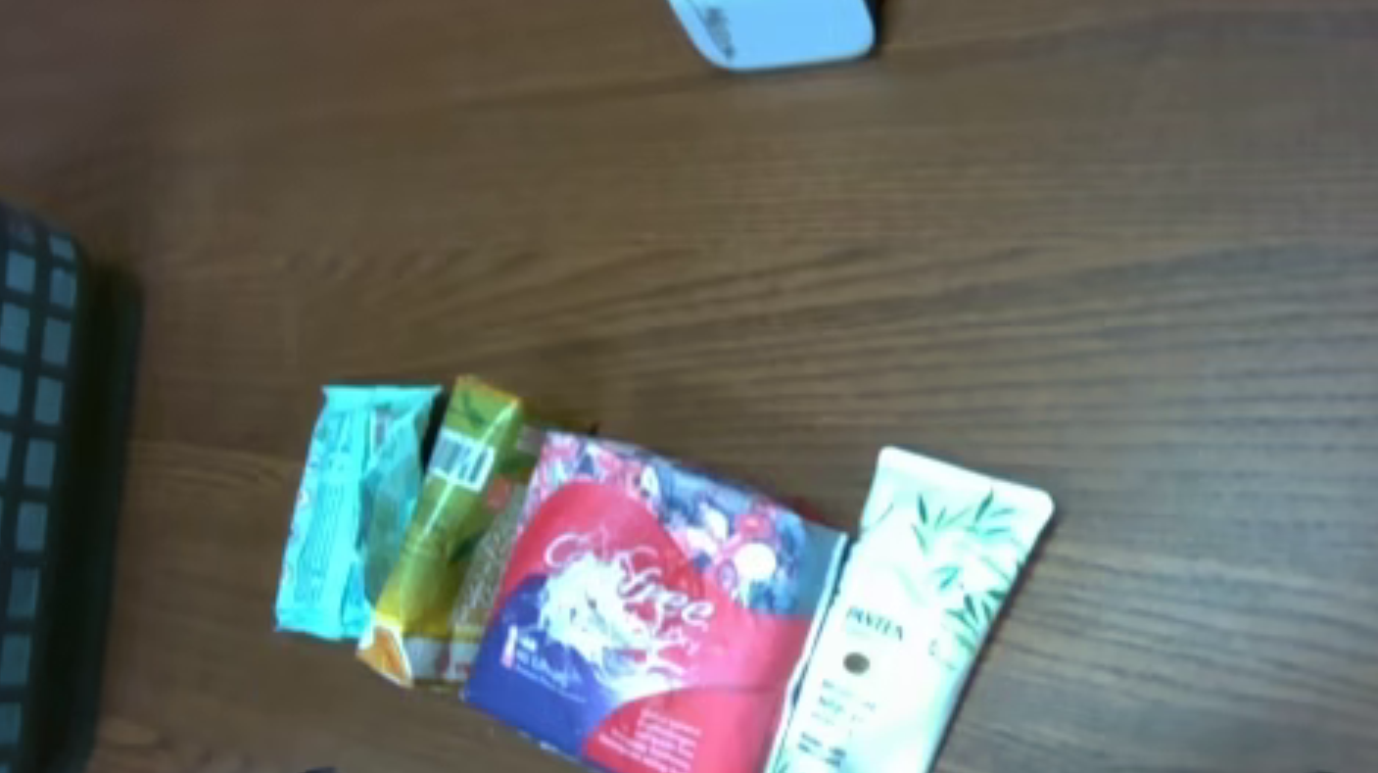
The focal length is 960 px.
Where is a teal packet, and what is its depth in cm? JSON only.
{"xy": [362, 477], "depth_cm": 46.6}
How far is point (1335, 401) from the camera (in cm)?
33.2
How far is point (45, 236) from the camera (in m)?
0.557
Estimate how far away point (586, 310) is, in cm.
47.0
